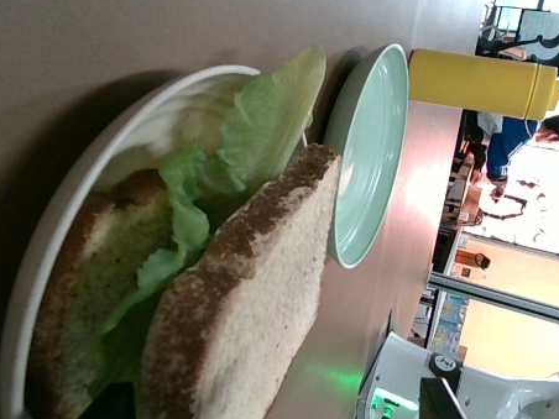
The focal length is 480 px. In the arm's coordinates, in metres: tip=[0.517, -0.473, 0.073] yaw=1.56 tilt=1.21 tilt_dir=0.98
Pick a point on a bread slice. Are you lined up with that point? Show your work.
Bread slice: pixel (235, 318)
Going straight down, the gripper lands at: (244, 376)
Gap right in the image ≈ -0.002 m
Gap up in the image ≈ 0.034 m
Image right, in the arm's axes = (cos(yaw), sin(yaw)) = (cos(1.56), sin(1.56)) = (0.011, 1.000)
Image up, in the arm's axes = (-sin(yaw), cos(yaw)) = (-1.000, 0.011)
Move = gap right * image right + gap up * image up = -0.002 * (0.011, 1.000) + 0.034 * (-1.000, 0.011) = (-0.034, -0.002) m
Target = tip + move = (0.517, -0.473) + (-0.034, -0.002) = (0.483, -0.475) m
Length of the move = sqrt((-0.034)^2 + (-0.002)^2) = 0.034 m
Lined up (within 0.02 m)? 0.034 >= 0.02, so no
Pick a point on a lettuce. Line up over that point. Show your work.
Lettuce: pixel (262, 129)
Going straight down, the gripper lands at: (244, 376)
Gap right in the image ≈ 0.079 m
Gap up in the image ≈ 0.054 m
Image right, in the arm's axes = (cos(yaw), sin(yaw)) = (cos(1.56), sin(1.56)) = (0.011, 1.000)
Image up, in the arm's axes = (-sin(yaw), cos(yaw)) = (-1.000, 0.011)
Move = gap right * image right + gap up * image up = 0.079 * (0.011, 1.000) + 0.054 * (-1.000, 0.011) = (-0.053, 0.080) m
Target = tip + move = (0.517, -0.473) + (-0.053, 0.080) = (0.464, -0.393) m
Length of the move = sqrt((-0.053)^2 + 0.080^2) = 0.096 m
Lined up to begin with (within 0.02 m)? 0.096 >= 0.02, so no
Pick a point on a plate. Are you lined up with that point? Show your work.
Plate: pixel (366, 124)
Going straight down, the gripper lands at: (244, 376)
Gap right in the image ≈ 0.316 m
Gap up in the image ≈ -0.055 m, ignoring height (the point only appears above the landing spot because of the viewpoint)
Image right, in the arm's axes = (cos(yaw), sin(yaw)) = (cos(1.56), sin(1.56)) = (0.011, 1.000)
Image up, in the arm's axes = (-sin(yaw), cos(yaw)) = (-1.000, 0.011)
Move = gap right * image right + gap up * image up = 0.316 * (0.011, 1.000) + (-0.055) * (-1.000, 0.011) = (0.058, 0.315) m
Target = tip + move = (0.517, -0.473) + (0.058, 0.315) = (0.575, -0.158) m
Length of the move = sqrt(0.058^2 + 0.315^2) = 0.320 m
Lined up (within 0.02 m)? 0.320 >= 0.02, so no
